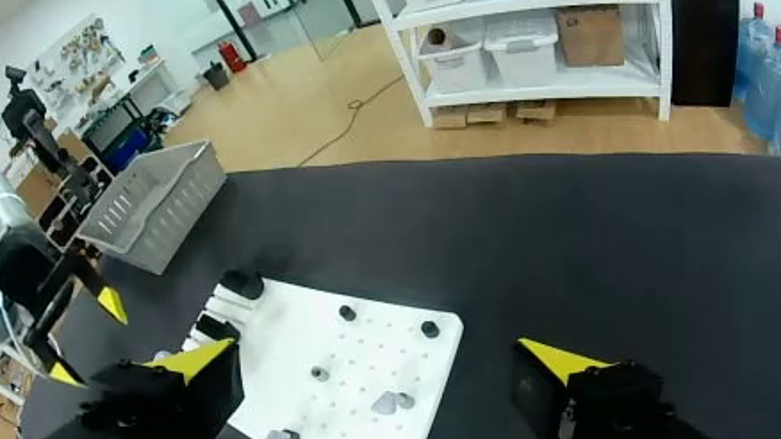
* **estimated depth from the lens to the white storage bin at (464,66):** 59.6 in
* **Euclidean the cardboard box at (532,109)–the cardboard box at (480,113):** 9.8 in
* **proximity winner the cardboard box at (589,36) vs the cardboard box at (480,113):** the cardboard box at (589,36)
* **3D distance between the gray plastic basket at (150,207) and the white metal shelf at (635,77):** 68.8 in
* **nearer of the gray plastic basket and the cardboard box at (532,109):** the gray plastic basket
